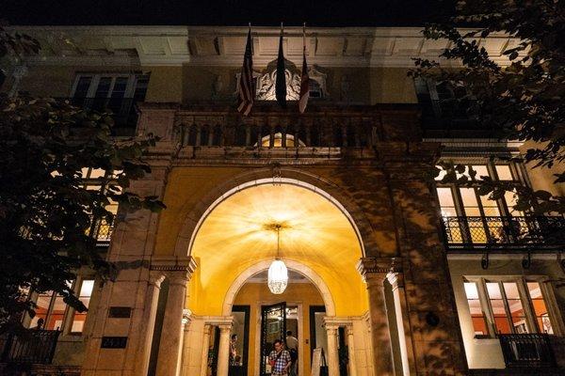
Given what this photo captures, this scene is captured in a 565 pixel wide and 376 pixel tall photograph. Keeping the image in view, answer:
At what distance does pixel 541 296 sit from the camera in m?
11.3

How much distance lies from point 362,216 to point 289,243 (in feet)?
17.5

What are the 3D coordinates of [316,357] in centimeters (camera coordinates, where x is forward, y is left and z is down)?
(1351, -125, 619)

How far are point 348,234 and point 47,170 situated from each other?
972 cm

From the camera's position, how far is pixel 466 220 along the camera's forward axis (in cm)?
1195

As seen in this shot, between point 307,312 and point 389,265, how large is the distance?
10992 millimetres

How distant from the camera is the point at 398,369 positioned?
9.62m

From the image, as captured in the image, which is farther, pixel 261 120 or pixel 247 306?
pixel 247 306

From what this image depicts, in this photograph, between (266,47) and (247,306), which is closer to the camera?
(266,47)

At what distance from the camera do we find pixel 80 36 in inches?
604

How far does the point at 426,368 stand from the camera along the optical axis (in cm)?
835

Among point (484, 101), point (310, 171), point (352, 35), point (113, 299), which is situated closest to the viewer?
point (484, 101)

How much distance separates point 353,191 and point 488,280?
17.0 ft

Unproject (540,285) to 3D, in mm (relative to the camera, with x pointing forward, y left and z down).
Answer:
(11320, -7862, 2975)

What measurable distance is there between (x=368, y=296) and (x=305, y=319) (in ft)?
35.1

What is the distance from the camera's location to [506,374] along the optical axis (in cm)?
988

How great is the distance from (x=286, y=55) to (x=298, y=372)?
14.3m

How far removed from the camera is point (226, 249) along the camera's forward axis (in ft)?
47.1

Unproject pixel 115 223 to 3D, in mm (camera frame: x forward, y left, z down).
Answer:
(10156, 4578, 967)

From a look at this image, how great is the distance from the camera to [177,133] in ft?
37.7

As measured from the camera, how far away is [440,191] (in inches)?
508

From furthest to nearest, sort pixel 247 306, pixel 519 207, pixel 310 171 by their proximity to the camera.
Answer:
pixel 247 306, pixel 310 171, pixel 519 207

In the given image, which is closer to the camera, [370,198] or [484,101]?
[484,101]
